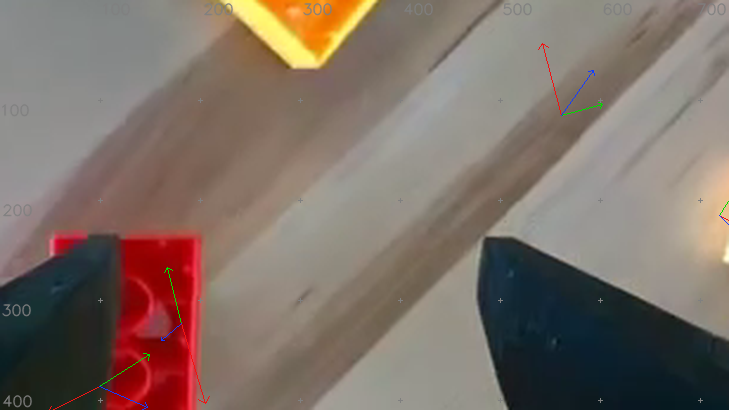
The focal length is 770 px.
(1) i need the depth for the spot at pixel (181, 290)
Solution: 0.167 m
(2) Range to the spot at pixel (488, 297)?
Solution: 0.108 m
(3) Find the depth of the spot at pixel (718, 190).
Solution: 0.247 m
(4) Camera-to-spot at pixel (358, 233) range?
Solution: 0.205 m
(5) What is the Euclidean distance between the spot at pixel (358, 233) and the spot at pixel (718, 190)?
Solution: 0.115 m
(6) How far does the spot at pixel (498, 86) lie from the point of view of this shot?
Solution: 0.215 m
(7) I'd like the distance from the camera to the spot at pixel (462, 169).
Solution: 0.214 m
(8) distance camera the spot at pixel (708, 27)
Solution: 0.239 m
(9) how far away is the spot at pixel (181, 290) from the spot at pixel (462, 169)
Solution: 0.086 m
